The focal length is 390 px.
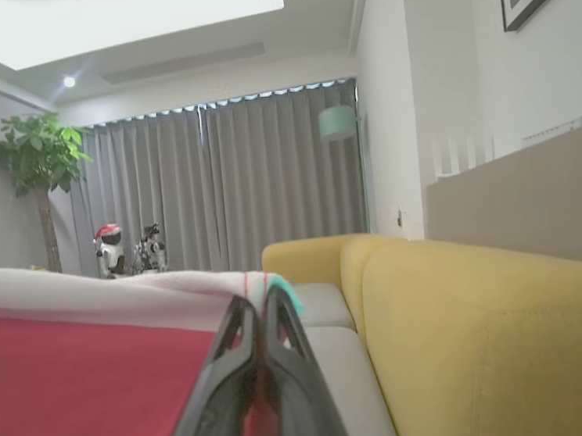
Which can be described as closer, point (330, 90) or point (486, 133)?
point (486, 133)

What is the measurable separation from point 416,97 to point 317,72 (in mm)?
2291

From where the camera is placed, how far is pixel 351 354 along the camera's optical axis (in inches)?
47.70

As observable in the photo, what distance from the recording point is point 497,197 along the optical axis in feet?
3.557

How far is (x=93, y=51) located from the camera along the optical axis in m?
3.422

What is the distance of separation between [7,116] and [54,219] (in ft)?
3.182

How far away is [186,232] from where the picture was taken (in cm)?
387.7

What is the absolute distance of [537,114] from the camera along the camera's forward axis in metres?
1.372

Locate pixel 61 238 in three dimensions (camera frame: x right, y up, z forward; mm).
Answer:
(-2229, -191, 3562)

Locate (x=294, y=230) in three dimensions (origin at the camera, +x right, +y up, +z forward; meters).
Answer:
(0.030, -0.133, 3.813)

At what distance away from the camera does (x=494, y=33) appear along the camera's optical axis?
164.5cm

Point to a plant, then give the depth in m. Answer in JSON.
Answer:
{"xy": [39, 162], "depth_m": 3.177}

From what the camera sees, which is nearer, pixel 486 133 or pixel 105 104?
pixel 486 133

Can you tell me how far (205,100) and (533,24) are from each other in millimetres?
3117

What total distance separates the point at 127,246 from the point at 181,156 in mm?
1087

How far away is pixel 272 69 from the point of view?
3951 mm

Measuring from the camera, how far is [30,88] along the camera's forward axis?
12.028 feet

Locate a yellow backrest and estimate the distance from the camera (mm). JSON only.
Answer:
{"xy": [540, 380], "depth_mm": 422}
